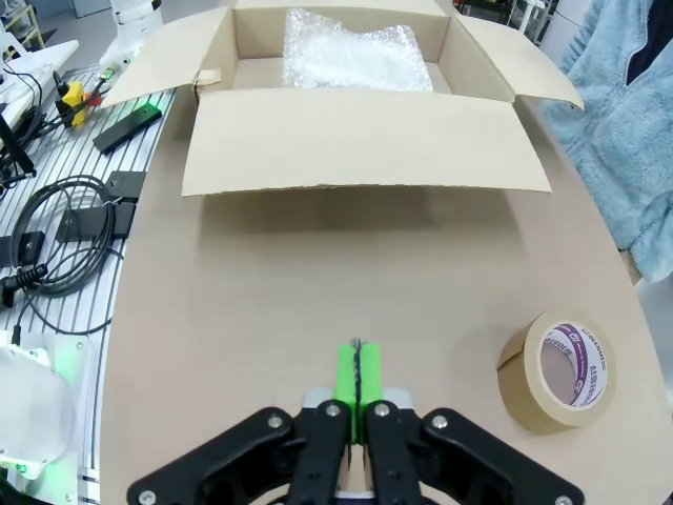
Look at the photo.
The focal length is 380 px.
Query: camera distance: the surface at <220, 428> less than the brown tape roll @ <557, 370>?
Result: Yes
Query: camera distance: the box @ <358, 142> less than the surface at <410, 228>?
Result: Yes
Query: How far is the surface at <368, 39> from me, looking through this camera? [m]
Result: The depth is 0.466 m.
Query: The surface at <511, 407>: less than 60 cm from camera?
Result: Yes
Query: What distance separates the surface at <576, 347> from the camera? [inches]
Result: 12.1 in from the camera.
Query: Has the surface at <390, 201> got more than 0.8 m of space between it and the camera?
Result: No
